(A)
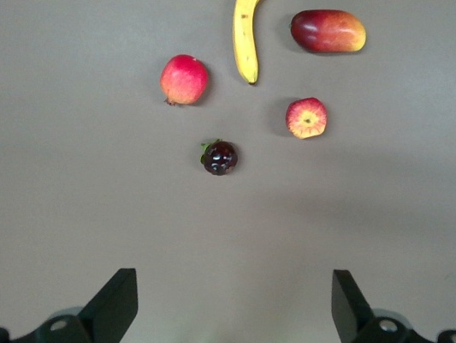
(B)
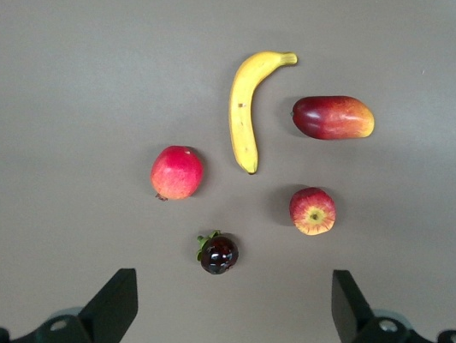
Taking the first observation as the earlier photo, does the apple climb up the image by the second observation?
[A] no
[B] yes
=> A
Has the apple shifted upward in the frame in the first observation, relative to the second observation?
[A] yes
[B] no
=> A
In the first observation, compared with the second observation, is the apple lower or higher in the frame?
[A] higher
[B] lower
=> A
